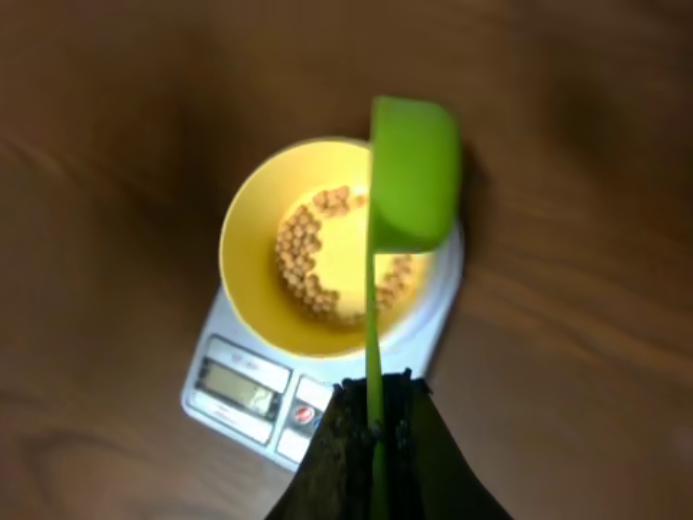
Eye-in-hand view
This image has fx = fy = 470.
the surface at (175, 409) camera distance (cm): 35.6
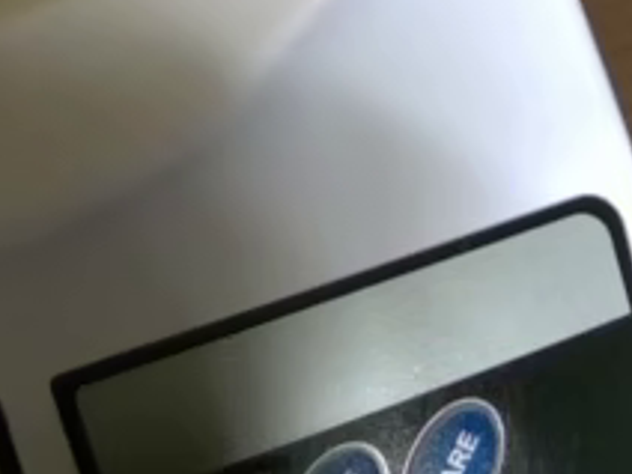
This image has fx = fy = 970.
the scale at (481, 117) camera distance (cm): 11.3
